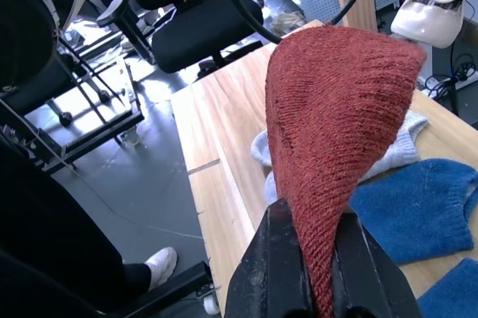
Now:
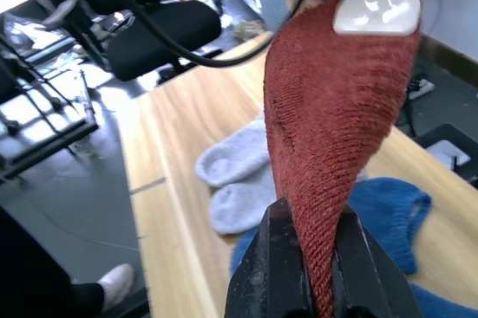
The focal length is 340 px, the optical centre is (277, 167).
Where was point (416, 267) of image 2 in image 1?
[473, 243]
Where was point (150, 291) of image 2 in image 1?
[210, 261]
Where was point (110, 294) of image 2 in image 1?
[156, 274]
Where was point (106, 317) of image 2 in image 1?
[153, 295]
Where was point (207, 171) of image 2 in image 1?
[262, 152]
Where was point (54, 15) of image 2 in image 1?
[106, 11]
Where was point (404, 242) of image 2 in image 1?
[460, 219]
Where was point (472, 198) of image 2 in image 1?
out of view
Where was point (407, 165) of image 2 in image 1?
[461, 147]
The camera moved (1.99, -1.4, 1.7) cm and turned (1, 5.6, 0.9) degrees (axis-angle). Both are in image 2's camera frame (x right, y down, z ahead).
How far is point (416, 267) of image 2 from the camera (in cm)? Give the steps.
In image 1: (473, 243)
Lens distortion: small
With the camera's turn undone = (473, 243) rotated by (-1, -5.6, -0.9) degrees = (433, 243)
Shift in y = 243 − 267 = -24 px
Pixels from centre = 243 − 167 = 76 px
Depth = (focal length × move down − pixels from centre × move ahead) ÷ shift = (340 × (-1.4) − 76 × 1.7) ÷ (-24) = (-476 − 129.2) ÷ (-24) = -605.2 ÷ (-24) = 25.2 cm
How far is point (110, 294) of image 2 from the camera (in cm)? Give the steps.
In image 1: (156, 274)
Lens distortion: small
With the camera's turn undone = (156, 274) rotated by (-1, -5.6, -0.9) degrees = (118, 287)
Shift in x = 118 − 110 = 8 px, too small to triangulate
Depth ≈ 101.7 cm
